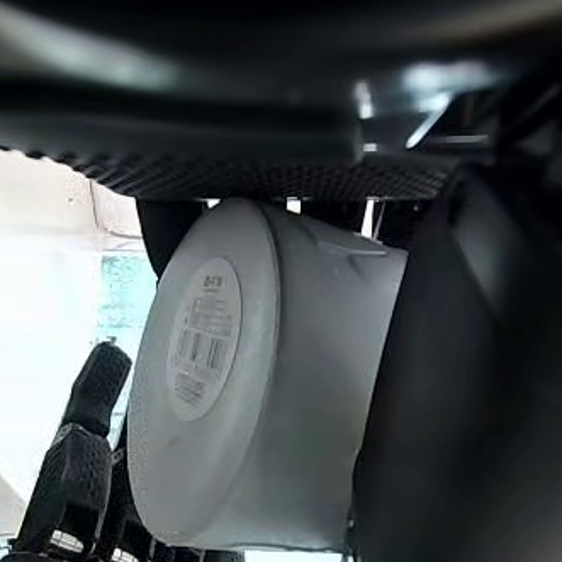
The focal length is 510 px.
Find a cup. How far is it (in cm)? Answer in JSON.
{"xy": [257, 398], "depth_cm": 7.7}
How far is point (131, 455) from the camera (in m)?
0.109
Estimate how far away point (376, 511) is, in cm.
6.7
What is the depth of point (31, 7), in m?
0.046
